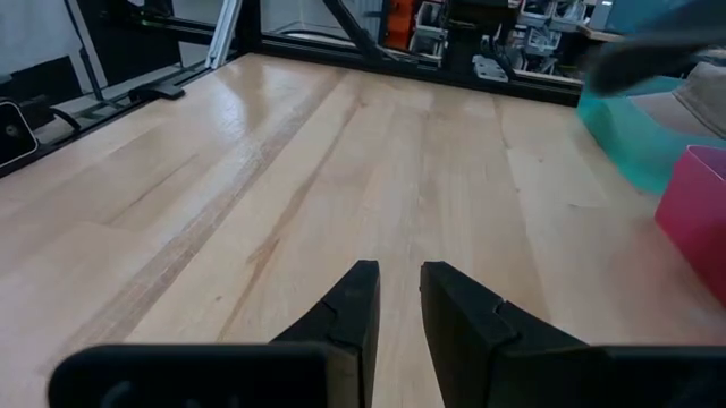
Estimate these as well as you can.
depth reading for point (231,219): 11.1 inches.
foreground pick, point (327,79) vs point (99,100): Point (327,79).
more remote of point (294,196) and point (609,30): Point (609,30).
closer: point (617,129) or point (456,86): Point (617,129).
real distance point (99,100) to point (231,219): 104.4 inches.
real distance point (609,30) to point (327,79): 69.5 inches.
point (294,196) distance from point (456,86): 16.3 inches.
